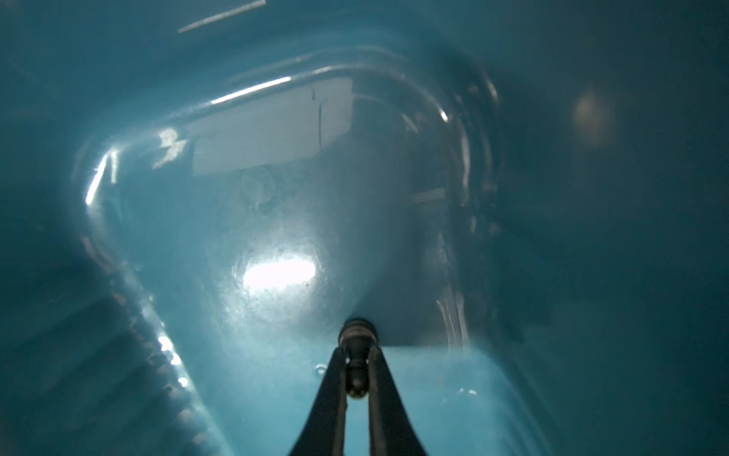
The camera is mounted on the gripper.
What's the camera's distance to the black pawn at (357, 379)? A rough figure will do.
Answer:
83 millimetres
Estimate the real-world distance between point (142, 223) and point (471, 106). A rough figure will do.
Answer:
116 millimetres
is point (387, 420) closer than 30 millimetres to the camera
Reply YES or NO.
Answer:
NO
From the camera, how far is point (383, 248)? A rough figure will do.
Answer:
90 millimetres
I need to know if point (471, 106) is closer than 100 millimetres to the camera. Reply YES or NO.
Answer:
YES
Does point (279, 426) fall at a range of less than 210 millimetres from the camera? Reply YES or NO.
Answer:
YES
